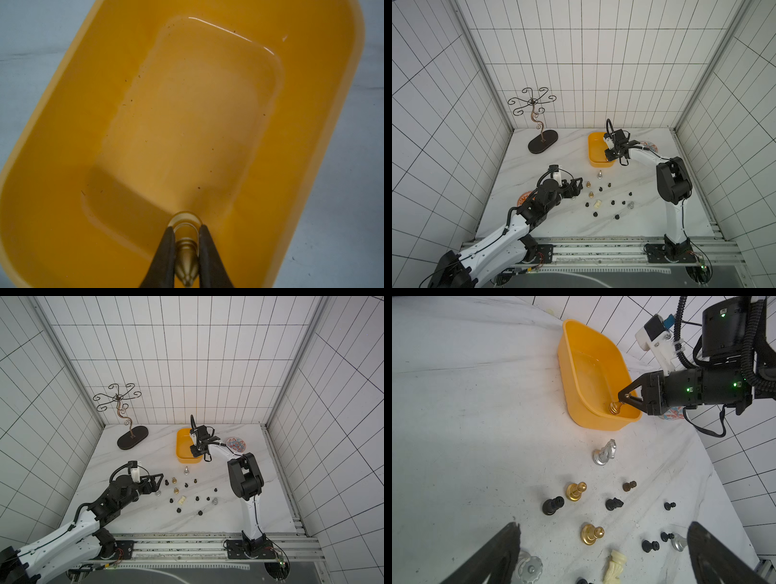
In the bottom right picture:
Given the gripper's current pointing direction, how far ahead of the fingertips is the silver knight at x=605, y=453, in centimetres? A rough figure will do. Around 20 centimetres forward.
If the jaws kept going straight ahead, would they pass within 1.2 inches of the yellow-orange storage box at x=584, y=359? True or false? false
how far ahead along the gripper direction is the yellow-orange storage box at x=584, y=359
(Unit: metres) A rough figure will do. I'd say 0.41 metres.
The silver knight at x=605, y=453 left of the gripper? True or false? false
